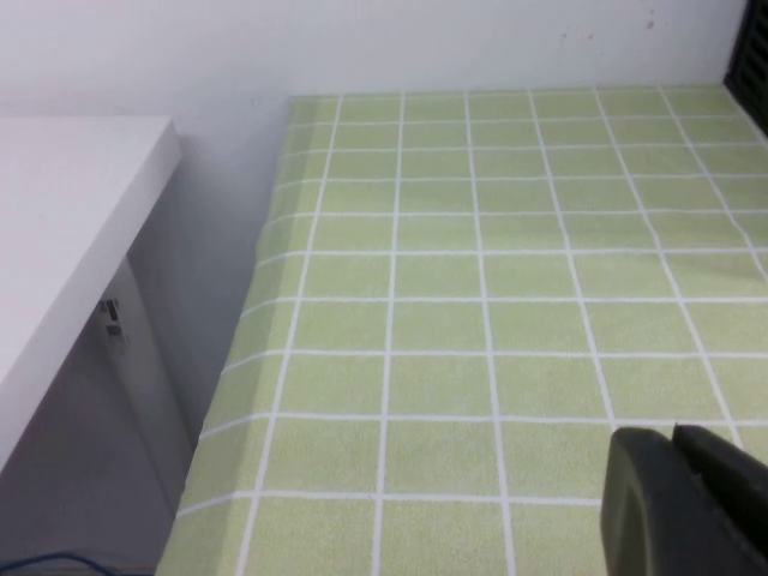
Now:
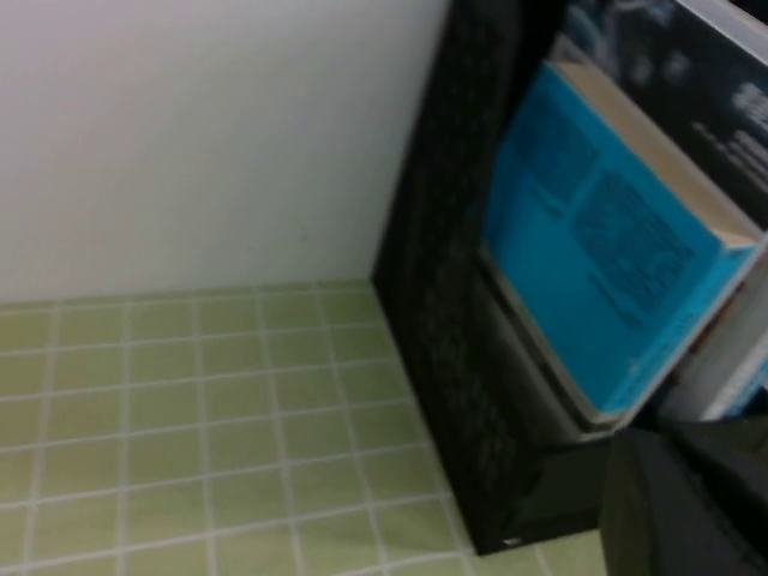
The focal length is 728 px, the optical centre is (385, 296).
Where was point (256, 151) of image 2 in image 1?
out of view
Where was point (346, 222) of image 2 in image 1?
[706, 3]
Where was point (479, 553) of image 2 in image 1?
out of view
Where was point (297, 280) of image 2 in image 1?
[640, 81]
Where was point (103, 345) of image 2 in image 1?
[447, 121]
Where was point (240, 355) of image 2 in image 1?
[584, 133]
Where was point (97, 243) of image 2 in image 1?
[448, 21]
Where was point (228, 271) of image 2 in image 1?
[569, 65]
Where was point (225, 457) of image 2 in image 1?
[576, 202]
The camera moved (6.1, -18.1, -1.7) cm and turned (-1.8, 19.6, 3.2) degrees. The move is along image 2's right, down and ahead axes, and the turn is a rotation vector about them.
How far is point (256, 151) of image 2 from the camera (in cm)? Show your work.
In image 1: out of view, so can't triangulate
Depth ≈ 52.7 cm
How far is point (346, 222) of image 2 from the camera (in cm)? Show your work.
In image 1: (706, 3)
Lens distortion: small
Corrected for the turn = (706, 3) rotated by (1.8, -19.6, -3.2) degrees = (425, -9)
Parallax in y = -9 − 222 = -231 px
Pixels from centre = -9 − 296 = -305 px
Depth = (focal length × move down − pixels from centre × move ahead) / parallax = (728 × (-18.1) − (-305) × (-1.7)) / (-231) = (-13176.8 − 518.5) / (-231) = -13695.3 / (-231) = 59.3 cm
